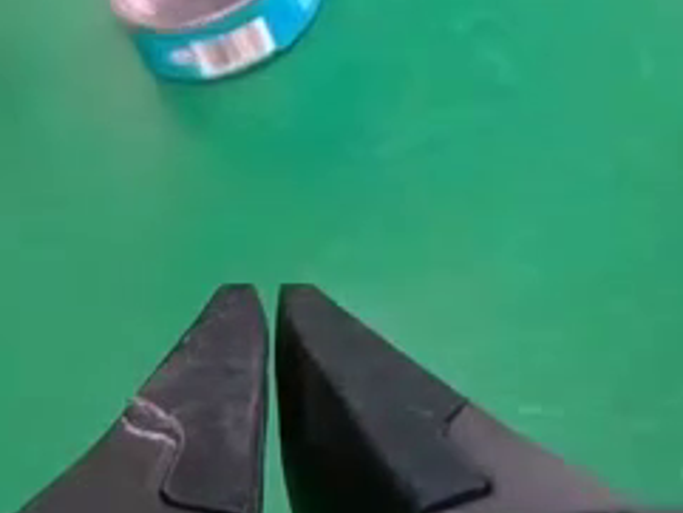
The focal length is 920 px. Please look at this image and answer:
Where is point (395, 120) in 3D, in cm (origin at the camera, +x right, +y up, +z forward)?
(1.7, 4.7, 32.0)

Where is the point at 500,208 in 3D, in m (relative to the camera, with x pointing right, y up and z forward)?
(0.047, 0.015, 0.291)

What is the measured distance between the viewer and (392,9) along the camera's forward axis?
348mm

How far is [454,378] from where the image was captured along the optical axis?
267mm

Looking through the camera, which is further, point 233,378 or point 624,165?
point 624,165

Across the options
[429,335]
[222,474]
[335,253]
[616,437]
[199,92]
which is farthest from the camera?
[199,92]

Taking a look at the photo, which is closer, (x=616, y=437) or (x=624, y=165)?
(x=616, y=437)

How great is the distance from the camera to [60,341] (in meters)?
0.307

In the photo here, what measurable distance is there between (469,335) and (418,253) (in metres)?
0.032

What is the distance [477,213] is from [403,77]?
2.55 inches

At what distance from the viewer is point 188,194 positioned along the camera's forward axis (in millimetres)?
326

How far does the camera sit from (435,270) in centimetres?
28.6

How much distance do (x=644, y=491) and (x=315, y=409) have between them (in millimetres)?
177

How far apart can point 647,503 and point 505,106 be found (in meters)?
0.131

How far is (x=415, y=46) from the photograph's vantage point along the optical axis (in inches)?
13.19

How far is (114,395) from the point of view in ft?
0.951

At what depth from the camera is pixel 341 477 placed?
0.078 meters

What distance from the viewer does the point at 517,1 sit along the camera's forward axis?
33.4 centimetres

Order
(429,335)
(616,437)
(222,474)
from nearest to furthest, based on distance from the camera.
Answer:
(222,474) → (616,437) → (429,335)

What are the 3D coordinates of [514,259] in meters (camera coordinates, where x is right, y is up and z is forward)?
(0.049, 0.000, 0.281)

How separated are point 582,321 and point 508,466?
204 mm

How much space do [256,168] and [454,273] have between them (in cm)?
8.3

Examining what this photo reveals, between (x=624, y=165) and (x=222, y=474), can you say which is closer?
(x=222, y=474)
